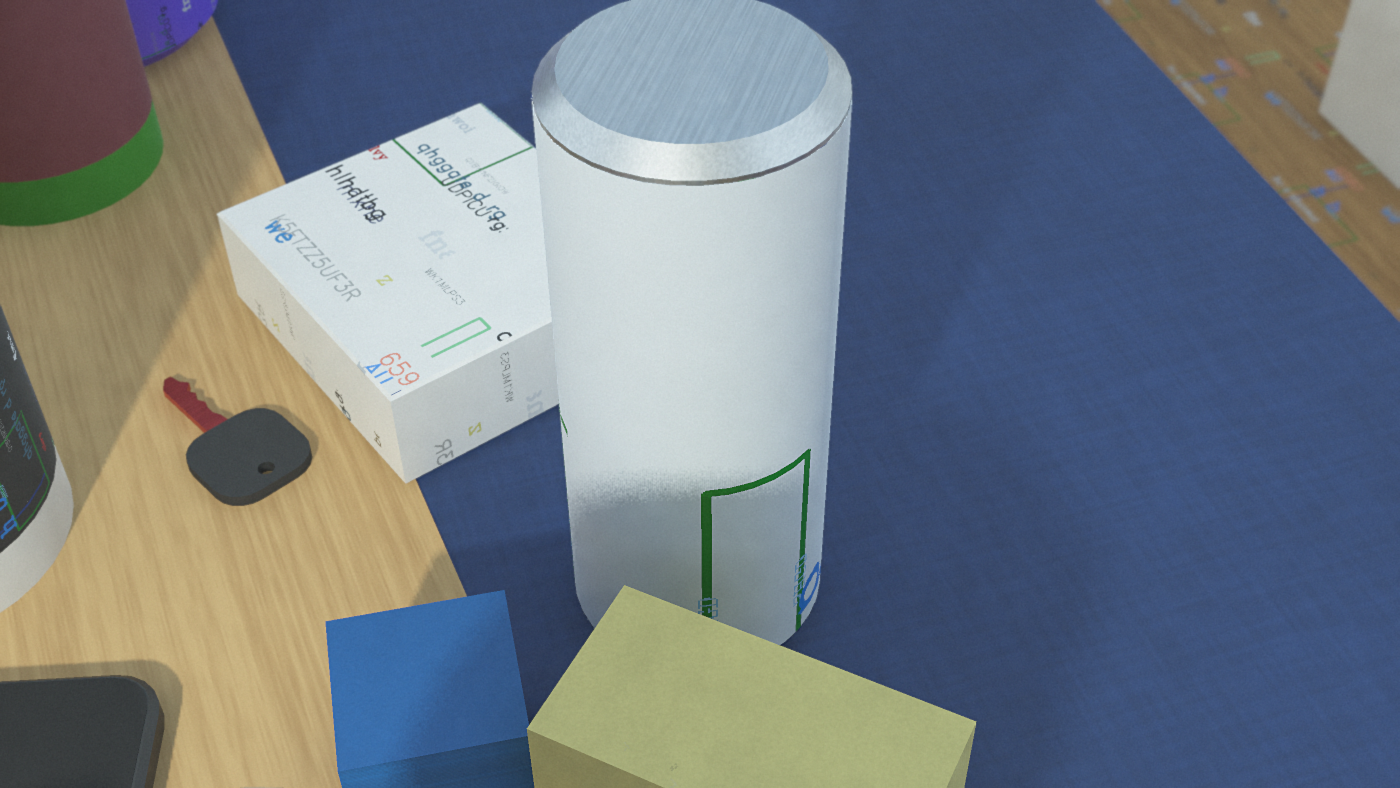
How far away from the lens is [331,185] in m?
0.429

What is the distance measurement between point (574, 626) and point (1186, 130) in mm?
247

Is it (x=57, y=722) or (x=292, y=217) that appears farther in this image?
(x=292, y=217)

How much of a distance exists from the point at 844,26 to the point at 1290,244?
157 mm

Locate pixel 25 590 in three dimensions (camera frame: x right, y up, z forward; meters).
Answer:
(-0.147, -0.043, 0.370)

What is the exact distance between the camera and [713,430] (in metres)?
0.301

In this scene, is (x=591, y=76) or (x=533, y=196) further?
(x=533, y=196)

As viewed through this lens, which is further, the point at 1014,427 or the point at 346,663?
the point at 1014,427

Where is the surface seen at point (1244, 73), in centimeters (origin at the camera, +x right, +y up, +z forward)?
(68.7, 40.4, 214.0)

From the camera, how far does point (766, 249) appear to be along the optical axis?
275 millimetres

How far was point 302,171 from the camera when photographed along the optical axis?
48.1 centimetres

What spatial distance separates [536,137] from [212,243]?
0.674 ft

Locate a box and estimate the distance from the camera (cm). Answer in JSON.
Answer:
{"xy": [411, 286], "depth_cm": 40.1}

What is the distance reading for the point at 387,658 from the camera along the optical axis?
315 millimetres

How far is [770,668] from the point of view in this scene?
300 mm

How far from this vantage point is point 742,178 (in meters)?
0.263

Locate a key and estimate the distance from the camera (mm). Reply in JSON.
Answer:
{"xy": [240, 449], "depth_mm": 397}

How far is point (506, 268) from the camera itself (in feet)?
1.330

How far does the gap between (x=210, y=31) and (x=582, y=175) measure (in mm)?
307
